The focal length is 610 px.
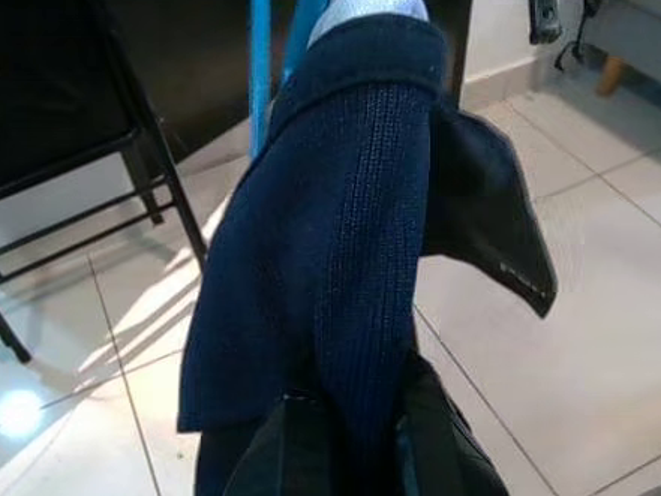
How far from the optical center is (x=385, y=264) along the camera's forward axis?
85 millimetres

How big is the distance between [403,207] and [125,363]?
1.022m

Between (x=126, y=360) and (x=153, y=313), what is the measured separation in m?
0.101

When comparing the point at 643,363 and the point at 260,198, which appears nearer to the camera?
the point at 260,198

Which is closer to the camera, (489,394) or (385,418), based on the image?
(385,418)

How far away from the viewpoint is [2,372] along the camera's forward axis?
3.299 ft

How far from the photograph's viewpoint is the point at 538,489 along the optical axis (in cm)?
89.4

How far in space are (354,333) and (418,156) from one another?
0.028 meters

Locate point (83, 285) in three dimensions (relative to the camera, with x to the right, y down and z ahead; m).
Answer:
(-0.475, 0.072, 1.124)

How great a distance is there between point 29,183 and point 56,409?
37.4 cm

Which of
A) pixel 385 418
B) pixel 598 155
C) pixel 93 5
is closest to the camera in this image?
pixel 385 418

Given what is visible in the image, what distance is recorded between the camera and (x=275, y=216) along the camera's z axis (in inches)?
3.99

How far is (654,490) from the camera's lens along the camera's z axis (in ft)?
1.687

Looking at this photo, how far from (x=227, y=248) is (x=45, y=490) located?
3.115ft

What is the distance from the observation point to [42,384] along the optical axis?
99.2 cm

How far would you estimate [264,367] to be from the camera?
0.345ft

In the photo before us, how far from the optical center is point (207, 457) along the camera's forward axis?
121 mm

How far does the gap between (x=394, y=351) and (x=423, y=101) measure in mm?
37

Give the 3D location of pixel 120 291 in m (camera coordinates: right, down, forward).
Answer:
(-0.398, 0.083, 1.113)

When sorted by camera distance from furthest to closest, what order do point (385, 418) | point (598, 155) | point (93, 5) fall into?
point (598, 155) → point (93, 5) → point (385, 418)

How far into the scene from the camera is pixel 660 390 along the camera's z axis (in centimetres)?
99.2

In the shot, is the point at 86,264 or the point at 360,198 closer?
the point at 360,198

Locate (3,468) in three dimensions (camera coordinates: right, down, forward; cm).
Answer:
(-51.3, 34.6, 90.1)
